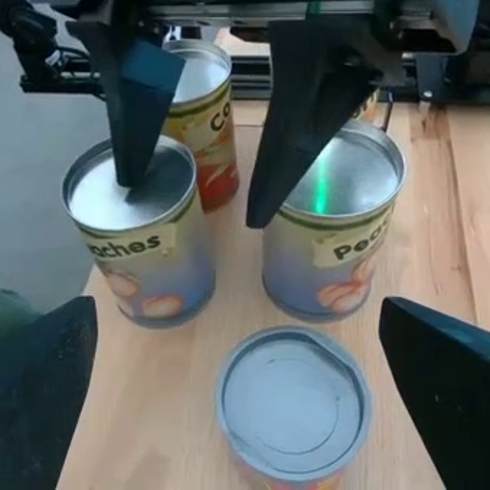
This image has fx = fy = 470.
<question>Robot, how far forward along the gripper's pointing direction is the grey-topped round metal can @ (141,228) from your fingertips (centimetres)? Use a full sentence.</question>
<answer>In the gripper's forward direction, the gap from the tips to the grey-topped round metal can @ (141,228) measures 11.3 cm.</answer>
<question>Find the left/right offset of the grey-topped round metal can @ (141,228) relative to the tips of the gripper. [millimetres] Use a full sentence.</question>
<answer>The lateral move that lines the hand up with the grey-topped round metal can @ (141,228) is 40 mm to the left.</answer>
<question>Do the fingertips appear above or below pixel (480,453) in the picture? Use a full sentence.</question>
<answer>The fingertips appear above pixel (480,453) in the picture.</answer>
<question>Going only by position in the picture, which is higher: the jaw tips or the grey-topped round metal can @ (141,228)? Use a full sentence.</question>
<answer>In the picture, the grey-topped round metal can @ (141,228) appears higher than the jaw tips.</answer>
